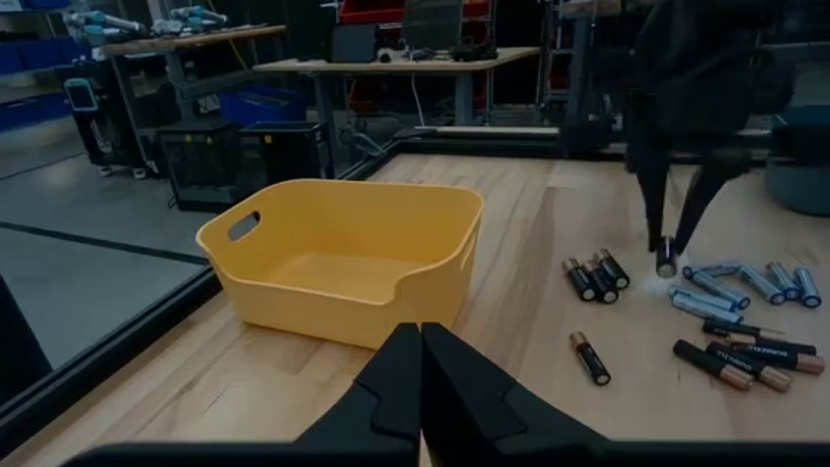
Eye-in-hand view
### How far is the yellow plastic bin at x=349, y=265 from the end effector fingertips in cm? Number only.
33.1

### Question for the scene: gripper goes 12 centimeters ahead in its facing direction — is the pale silvery-blue battery at x=806, y=279 still beyond it? True or false?
true

### how far is the pale silvery-blue battery at x=806, y=279 off the gripper centerline, left or right in cm?
31.4 right

